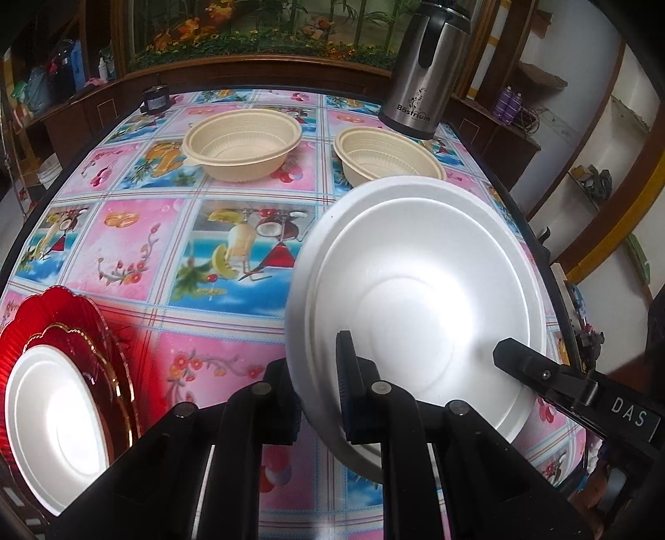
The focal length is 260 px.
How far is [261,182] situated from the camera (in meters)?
0.278

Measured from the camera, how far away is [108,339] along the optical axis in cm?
12.2

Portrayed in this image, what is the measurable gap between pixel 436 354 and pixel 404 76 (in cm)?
46.6

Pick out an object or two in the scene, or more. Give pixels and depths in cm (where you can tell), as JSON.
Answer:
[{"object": "dark wooden cabinet", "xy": [258, 79], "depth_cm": 92.3}, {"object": "planted glass tank", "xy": [249, 25]}, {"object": "steel thermos", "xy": [428, 70], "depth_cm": 31.1}, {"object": "table", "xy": [124, 232], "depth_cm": 21.4}]

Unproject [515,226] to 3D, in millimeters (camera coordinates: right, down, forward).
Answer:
(326, -76, 330)

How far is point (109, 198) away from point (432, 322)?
0.373m

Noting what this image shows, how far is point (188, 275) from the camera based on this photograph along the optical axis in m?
0.201

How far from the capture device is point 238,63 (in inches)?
32.93

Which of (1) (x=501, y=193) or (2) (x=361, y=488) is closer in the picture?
(2) (x=361, y=488)

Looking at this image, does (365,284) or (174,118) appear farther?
(174,118)

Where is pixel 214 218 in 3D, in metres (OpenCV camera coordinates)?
(-0.106, -0.054, 0.238)

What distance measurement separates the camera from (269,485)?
0.123 metres

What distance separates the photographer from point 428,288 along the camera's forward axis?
153mm

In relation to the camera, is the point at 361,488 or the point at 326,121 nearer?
the point at 361,488

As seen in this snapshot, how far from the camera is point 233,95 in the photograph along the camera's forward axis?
0.434 metres

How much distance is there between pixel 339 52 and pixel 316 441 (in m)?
1.345

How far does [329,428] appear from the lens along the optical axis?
0.079 m

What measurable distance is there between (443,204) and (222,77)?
1.277 m
